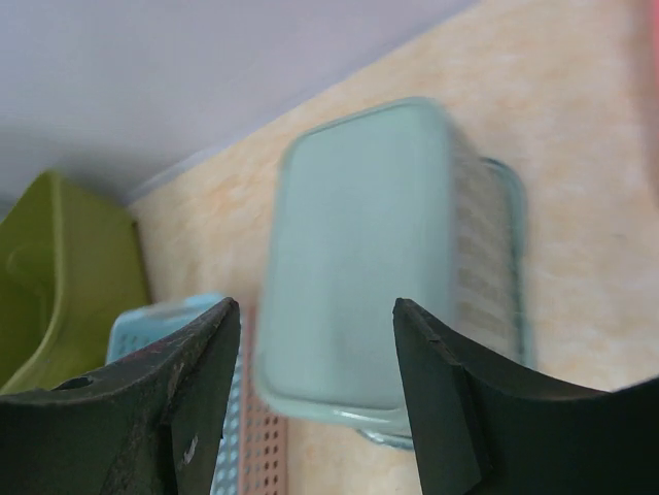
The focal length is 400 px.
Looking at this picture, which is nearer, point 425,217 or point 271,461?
point 425,217

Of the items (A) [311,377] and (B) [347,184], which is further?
(B) [347,184]

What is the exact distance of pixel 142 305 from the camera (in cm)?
67.0

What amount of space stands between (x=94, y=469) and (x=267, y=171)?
23.72 inches

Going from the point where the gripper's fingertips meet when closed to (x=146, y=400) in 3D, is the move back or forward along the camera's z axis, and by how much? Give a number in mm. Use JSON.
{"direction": "back", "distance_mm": 80}

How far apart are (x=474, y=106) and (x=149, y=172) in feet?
2.05

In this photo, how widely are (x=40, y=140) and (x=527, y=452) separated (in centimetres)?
85.7

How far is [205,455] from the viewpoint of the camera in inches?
4.06

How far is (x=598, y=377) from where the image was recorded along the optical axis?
325mm

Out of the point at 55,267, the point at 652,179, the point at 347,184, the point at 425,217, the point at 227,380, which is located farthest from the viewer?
the point at 55,267

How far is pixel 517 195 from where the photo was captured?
0.40m

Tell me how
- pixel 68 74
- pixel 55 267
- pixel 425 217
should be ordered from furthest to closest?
1. pixel 55 267
2. pixel 68 74
3. pixel 425 217

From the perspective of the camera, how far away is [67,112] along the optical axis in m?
0.64

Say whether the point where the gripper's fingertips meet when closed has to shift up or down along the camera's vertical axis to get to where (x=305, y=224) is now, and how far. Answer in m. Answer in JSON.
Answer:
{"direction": "up", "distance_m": 0.041}

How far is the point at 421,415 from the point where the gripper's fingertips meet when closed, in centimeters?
5.4

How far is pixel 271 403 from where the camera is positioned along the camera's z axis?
287 mm

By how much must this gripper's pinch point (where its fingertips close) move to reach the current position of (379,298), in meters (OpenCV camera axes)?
(0.036, 0.011, 0.114)

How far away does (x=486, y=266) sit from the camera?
0.31 meters

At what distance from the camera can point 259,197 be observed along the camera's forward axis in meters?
0.63

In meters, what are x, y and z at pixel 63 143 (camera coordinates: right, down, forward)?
(-0.471, -0.189, 0.706)

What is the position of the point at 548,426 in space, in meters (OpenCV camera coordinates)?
(0.028, 0.022, 0.050)

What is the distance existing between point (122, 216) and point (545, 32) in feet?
2.40

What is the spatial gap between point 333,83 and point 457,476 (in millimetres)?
605

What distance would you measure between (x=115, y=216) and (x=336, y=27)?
0.51 m

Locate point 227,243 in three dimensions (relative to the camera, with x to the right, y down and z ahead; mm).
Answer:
(-161, -11, 635)

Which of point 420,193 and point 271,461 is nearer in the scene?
point 420,193

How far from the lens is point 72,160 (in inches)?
29.49
